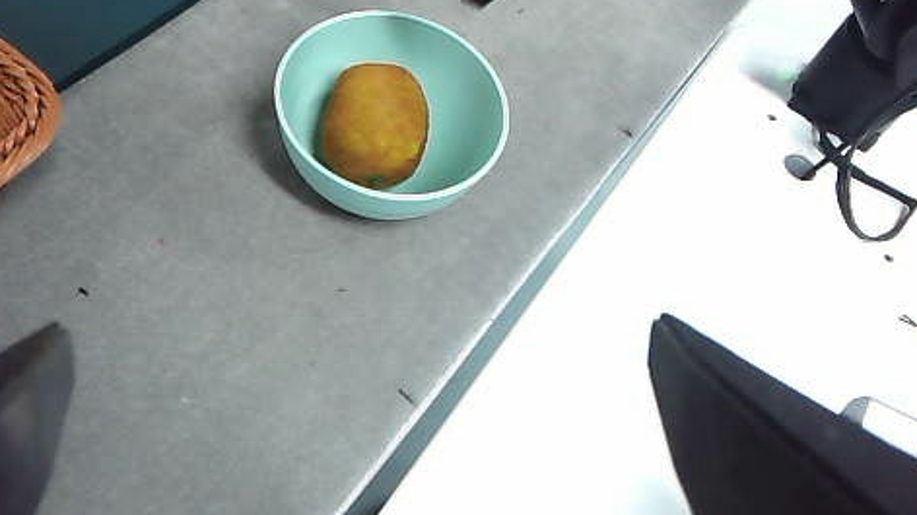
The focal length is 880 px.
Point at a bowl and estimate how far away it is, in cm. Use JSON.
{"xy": [469, 109], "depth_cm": 47.6}
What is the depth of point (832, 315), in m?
0.47
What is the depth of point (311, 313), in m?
0.43
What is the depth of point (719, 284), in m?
0.47
